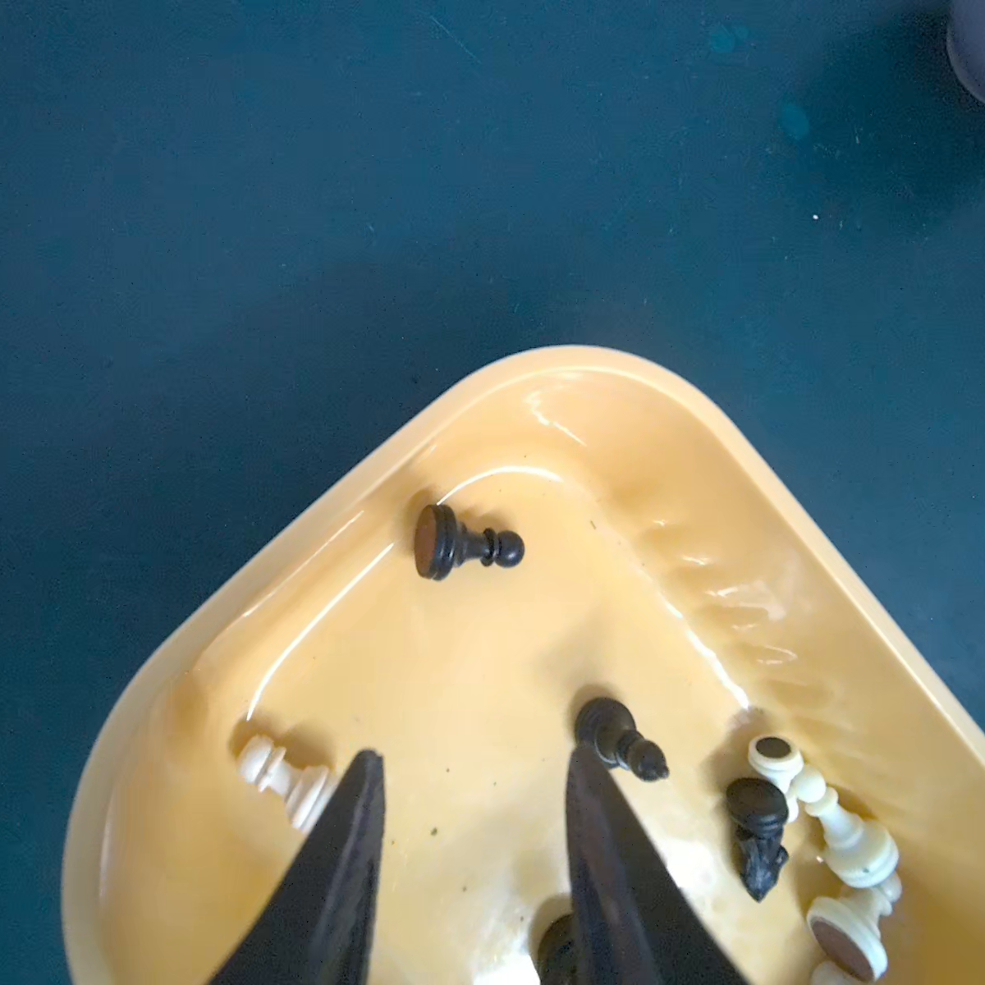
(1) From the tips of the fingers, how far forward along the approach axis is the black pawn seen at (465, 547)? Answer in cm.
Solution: 7 centimeters
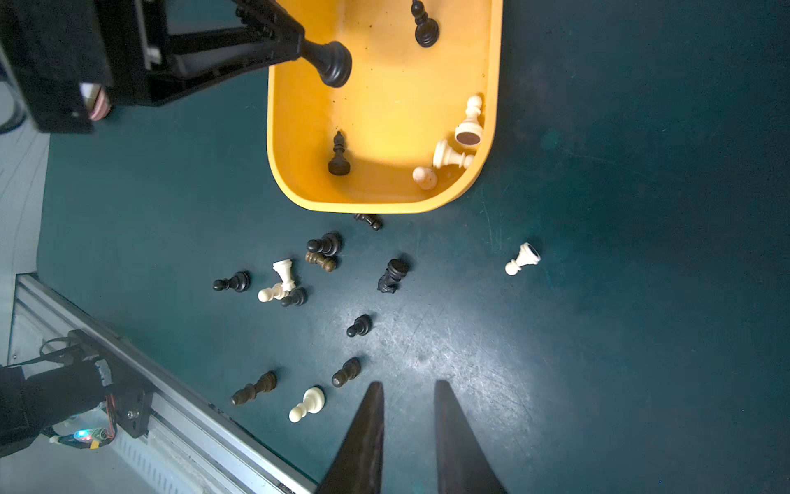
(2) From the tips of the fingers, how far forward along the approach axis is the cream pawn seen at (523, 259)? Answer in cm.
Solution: 11 centimeters
